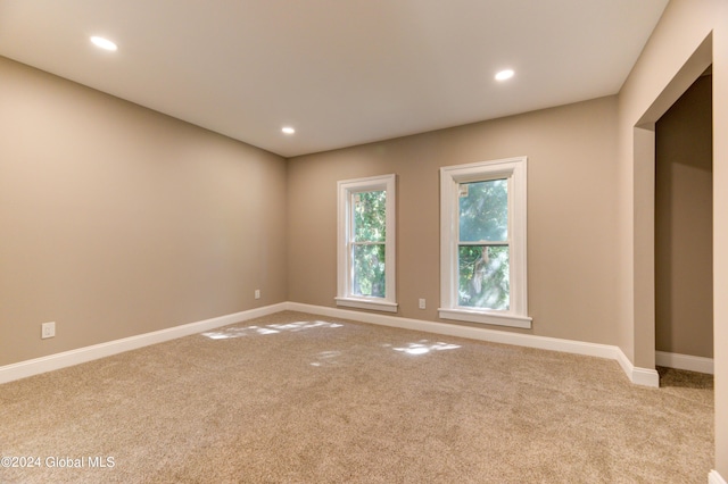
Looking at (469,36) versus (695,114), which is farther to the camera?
(695,114)

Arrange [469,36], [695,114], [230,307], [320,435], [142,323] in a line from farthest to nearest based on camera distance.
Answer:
[230,307]
[142,323]
[695,114]
[469,36]
[320,435]

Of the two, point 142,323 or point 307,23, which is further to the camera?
point 142,323

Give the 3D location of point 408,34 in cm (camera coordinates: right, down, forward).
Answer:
(31, -143, 209)

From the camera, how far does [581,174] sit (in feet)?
10.0

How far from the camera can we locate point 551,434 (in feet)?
5.70

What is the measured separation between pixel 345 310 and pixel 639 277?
3308 millimetres

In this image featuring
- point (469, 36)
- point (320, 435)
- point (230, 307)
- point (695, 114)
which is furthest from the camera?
point (230, 307)

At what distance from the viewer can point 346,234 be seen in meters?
4.57

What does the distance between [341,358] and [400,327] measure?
1304 mm

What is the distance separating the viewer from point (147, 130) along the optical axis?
327 centimetres

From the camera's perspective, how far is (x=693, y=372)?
256 centimetres

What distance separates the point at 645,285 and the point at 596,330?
2.69ft

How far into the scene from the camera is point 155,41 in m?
2.17

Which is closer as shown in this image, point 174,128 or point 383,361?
point 383,361

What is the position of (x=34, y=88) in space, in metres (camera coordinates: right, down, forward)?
(-2.73, -1.28, 2.52)

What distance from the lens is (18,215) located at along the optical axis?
2.45m

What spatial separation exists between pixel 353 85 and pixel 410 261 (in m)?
2.21

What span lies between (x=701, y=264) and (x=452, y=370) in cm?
229

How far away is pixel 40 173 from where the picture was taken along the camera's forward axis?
2.56 metres

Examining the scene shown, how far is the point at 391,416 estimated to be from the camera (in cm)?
192

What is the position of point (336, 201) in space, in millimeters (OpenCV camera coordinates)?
(-424, -615, 4621)

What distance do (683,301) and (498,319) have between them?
1.52 m
